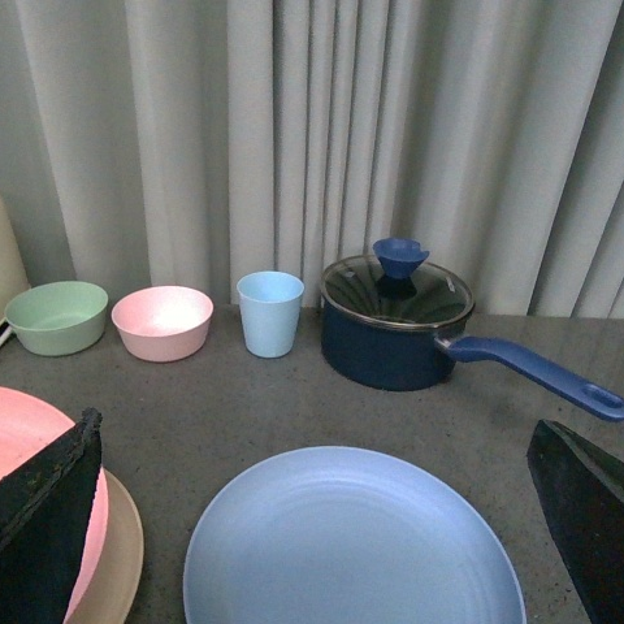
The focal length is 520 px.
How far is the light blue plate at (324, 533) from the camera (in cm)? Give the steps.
Physical size ≈ 21.7 cm
Opposite edges: (193, 535), (494, 535)
Size in the image = 494 - 193 = 301 px
Distance from the camera = focal length * physical size / size in the image = 520 * 21.7 / 301 = 37.5 cm
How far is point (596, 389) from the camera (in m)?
0.41
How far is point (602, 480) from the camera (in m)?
0.08
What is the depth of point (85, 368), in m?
0.57
